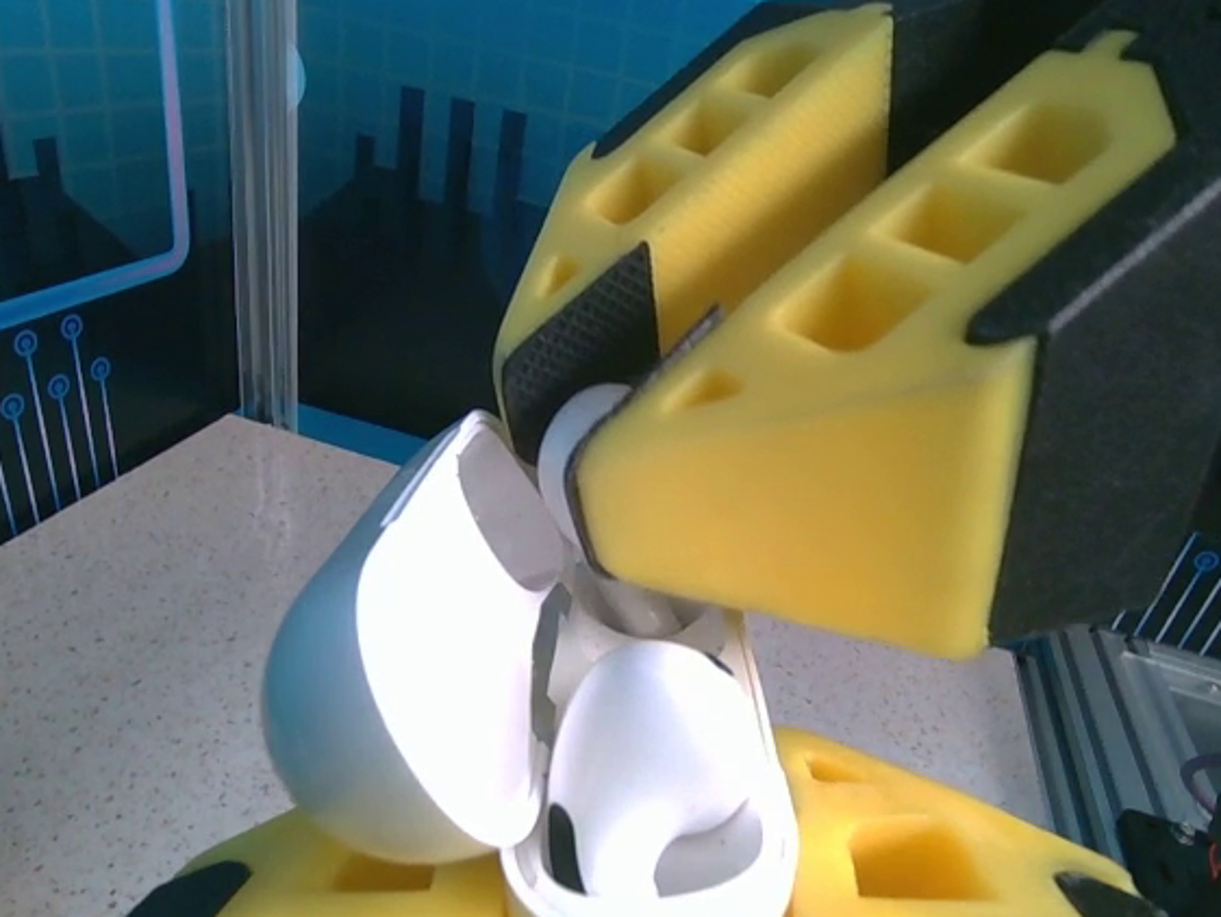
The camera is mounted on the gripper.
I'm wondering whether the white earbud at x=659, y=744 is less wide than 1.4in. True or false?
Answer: True.
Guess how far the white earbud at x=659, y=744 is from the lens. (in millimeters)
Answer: Roughly 60mm.
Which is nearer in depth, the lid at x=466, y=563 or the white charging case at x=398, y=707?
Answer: The white charging case.
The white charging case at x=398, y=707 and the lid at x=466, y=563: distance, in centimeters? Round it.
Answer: Roughly 2cm.
